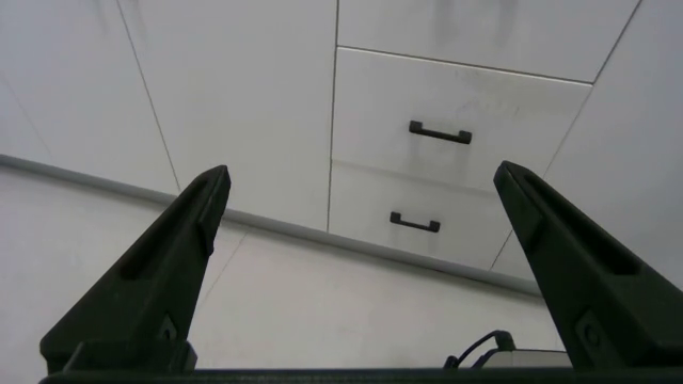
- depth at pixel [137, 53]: 638 mm
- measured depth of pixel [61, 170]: 980 mm
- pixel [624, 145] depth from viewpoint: 527 mm
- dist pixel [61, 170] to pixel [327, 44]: 893 mm
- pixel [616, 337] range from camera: 75 mm
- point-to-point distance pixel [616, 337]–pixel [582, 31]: 520 mm
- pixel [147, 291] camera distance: 75 mm
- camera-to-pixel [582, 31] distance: 452 mm
